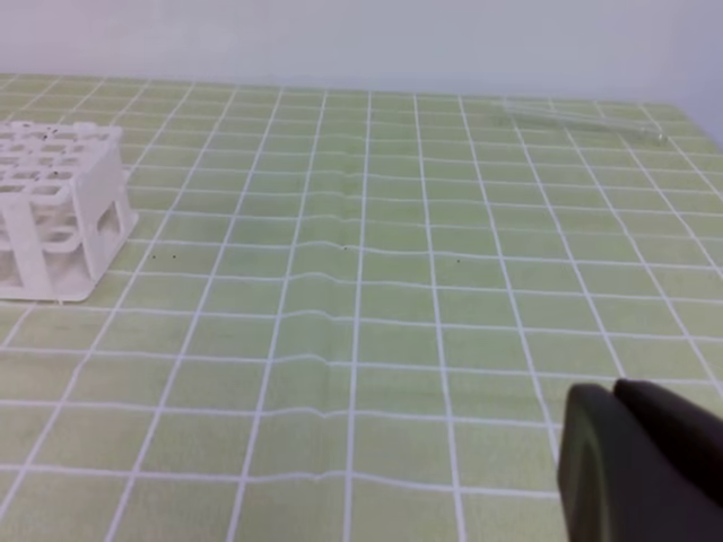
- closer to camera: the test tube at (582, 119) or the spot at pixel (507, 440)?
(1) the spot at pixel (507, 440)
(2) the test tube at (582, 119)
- 1
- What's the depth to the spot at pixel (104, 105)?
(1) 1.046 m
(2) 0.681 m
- 2
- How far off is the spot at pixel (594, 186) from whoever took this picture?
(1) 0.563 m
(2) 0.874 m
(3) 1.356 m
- 1
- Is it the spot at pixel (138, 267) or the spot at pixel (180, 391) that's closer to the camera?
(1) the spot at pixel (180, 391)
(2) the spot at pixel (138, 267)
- 1
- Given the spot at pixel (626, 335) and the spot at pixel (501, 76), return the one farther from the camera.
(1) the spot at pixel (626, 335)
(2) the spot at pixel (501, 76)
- 2
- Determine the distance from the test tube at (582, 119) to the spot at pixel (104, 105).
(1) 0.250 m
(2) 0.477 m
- 2
